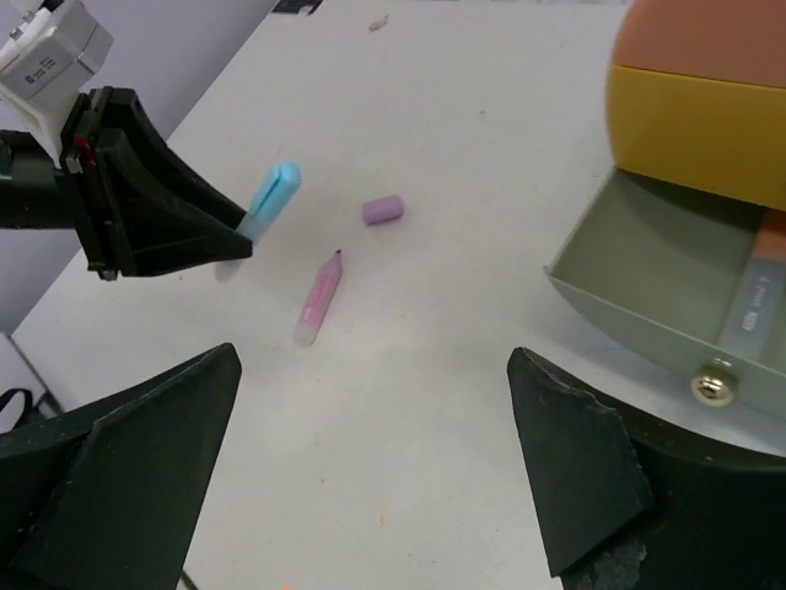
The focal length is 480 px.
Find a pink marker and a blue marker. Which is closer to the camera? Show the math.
Pink marker: at (315, 310), depth ~ 47.4 cm
Blue marker: at (283, 183), depth ~ 31.6 cm
Compare the depths: 31.6 < 47.4
Closer to the camera: blue marker
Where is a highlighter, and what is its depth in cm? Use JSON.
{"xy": [759, 288], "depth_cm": 30.2}
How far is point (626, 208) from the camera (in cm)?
32.6
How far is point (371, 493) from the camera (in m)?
0.384
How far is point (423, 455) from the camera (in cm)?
38.1
